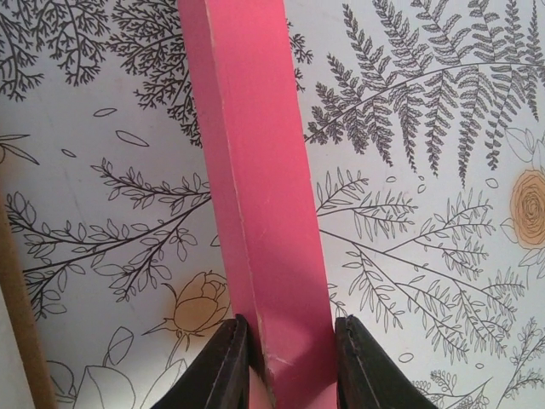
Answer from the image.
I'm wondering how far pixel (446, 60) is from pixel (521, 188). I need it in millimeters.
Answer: 76 millimeters
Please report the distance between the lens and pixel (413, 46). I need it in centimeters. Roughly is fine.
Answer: 15 centimeters
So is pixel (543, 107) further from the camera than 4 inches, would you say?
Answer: yes
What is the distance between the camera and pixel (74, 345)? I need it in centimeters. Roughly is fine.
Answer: 10 centimeters
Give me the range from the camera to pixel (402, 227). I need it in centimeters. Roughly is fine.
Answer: 15 centimeters
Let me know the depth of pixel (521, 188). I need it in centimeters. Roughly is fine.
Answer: 18 centimeters
